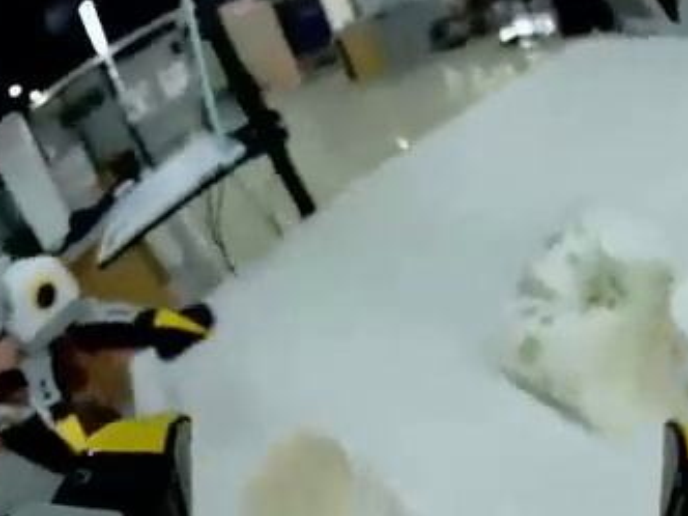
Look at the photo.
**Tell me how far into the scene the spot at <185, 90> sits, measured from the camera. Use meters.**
around 5.331 meters

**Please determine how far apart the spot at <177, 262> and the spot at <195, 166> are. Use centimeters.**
around 164.1 centimeters

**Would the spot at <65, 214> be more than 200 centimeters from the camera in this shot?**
yep

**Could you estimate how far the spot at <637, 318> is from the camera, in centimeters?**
around 23.2 centimeters

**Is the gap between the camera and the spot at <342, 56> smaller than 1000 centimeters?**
yep

